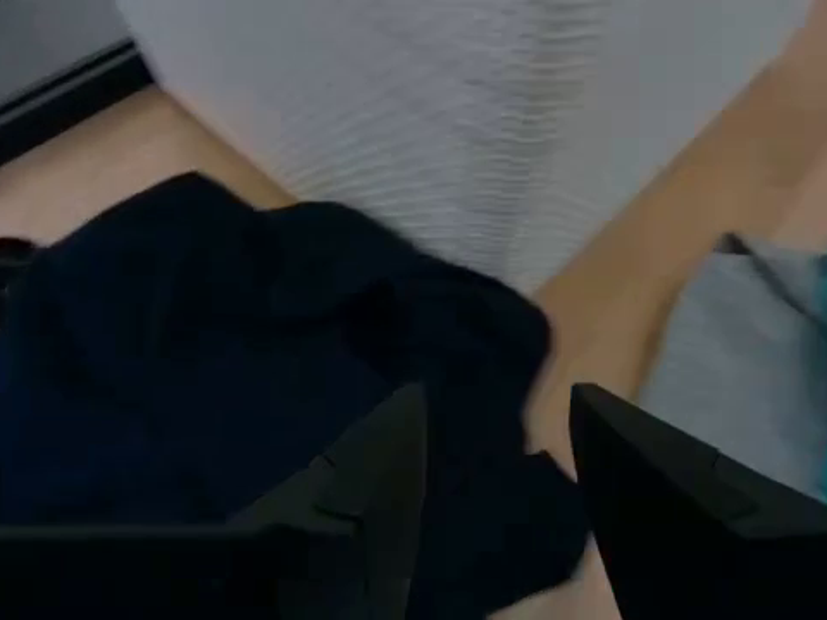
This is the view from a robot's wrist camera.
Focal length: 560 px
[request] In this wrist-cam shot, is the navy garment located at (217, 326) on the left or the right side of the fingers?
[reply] Left!
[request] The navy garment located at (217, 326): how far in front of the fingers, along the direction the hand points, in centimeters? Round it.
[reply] Close to 8 cm.
